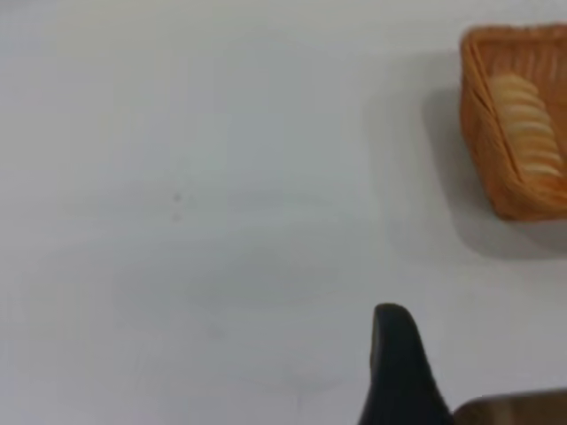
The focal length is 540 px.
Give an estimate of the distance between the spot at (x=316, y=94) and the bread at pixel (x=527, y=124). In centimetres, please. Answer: 20.7 centimetres
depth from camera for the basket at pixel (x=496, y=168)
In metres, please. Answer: 0.449 metres
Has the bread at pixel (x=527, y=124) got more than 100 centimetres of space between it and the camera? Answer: nope
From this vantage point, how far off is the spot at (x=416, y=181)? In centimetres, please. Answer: 52.3 centimetres
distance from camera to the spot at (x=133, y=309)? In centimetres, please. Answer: 44.2 centimetres
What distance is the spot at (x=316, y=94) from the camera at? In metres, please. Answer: 0.571 metres
